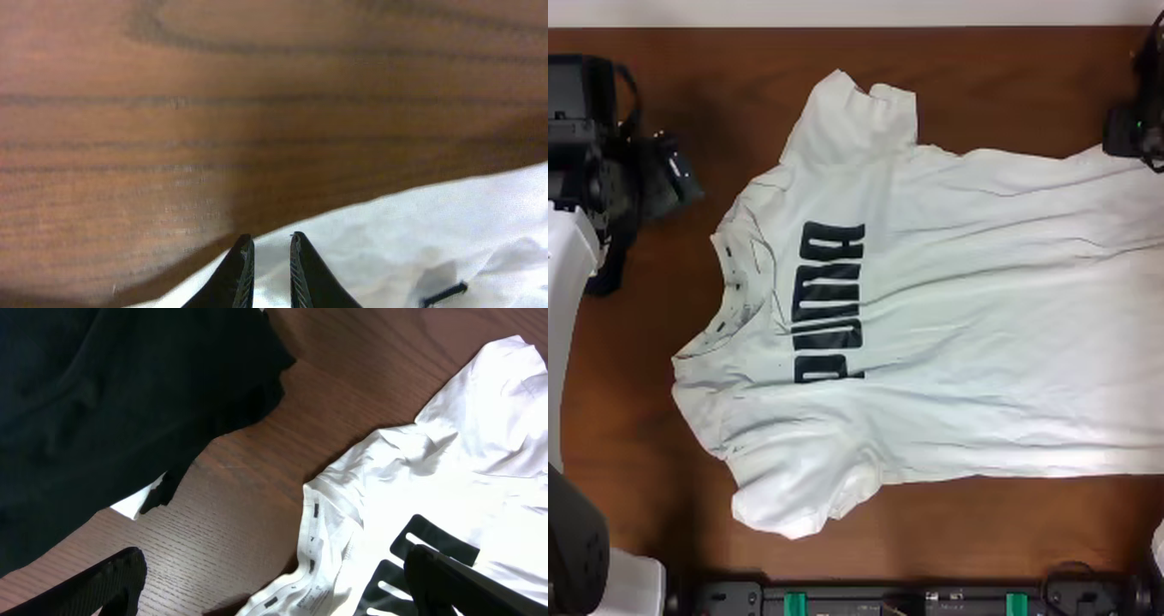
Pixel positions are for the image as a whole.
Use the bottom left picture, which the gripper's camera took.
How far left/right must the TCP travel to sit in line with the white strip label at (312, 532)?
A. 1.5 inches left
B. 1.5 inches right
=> B
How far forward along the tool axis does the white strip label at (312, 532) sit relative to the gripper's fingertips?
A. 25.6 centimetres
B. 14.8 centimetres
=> B
